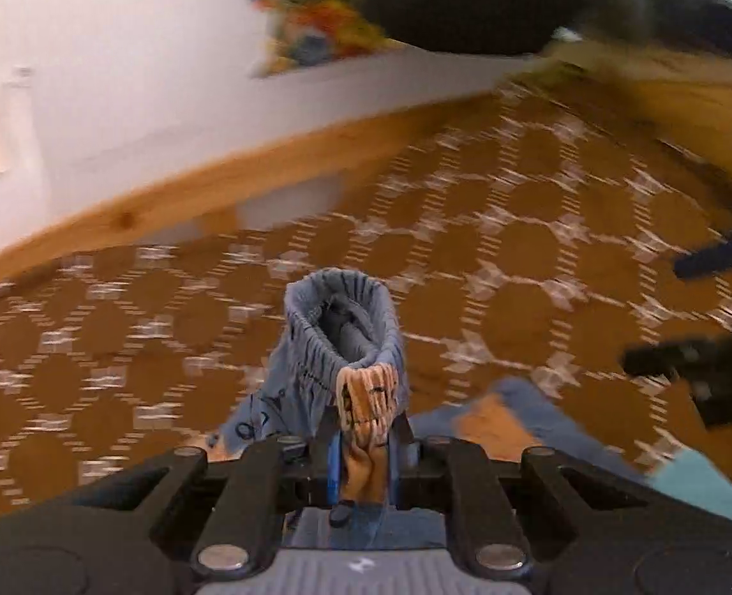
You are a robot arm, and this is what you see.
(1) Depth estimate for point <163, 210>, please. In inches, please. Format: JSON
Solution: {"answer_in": 20.1}
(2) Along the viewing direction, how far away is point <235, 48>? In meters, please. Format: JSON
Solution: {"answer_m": 0.548}
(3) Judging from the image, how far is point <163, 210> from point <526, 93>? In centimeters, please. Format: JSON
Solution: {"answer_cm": 46.0}
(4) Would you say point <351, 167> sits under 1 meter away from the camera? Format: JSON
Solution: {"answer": true}
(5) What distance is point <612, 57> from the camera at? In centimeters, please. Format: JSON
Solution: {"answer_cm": 56.1}
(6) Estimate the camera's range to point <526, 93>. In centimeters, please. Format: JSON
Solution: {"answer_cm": 52.0}
